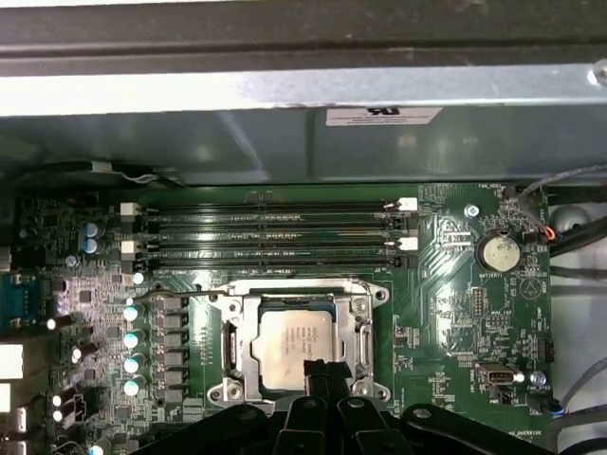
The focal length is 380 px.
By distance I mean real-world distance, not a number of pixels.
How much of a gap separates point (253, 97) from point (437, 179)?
16.7 cm

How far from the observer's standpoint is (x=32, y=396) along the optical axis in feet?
0.661

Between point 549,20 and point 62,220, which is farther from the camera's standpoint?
point 62,220

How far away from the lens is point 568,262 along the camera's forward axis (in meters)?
0.224

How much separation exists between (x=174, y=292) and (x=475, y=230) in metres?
0.173

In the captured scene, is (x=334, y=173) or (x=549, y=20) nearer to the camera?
(x=549, y=20)

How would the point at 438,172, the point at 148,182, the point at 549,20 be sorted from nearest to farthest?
the point at 549,20
the point at 438,172
the point at 148,182

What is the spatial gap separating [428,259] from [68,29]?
0.191 meters

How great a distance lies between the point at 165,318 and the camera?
0.206 metres

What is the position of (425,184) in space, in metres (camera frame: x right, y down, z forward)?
(0.069, -0.027, 0.211)

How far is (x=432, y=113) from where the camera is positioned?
3.98 inches

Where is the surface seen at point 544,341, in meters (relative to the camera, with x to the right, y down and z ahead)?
(0.133, 0.060, 0.204)

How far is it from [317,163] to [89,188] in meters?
0.137

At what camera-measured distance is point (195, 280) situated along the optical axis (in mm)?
213

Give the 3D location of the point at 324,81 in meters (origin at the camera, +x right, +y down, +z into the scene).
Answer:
(0.004, -0.026, 0.064)

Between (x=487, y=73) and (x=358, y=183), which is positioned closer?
(x=487, y=73)

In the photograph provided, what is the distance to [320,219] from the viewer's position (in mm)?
210

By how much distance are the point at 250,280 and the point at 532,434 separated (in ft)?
0.591

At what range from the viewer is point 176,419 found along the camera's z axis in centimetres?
21.2

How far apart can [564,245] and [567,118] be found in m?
0.140

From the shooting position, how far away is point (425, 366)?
21.0 centimetres

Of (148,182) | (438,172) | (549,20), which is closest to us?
(549,20)

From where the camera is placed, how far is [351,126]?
4.46 inches
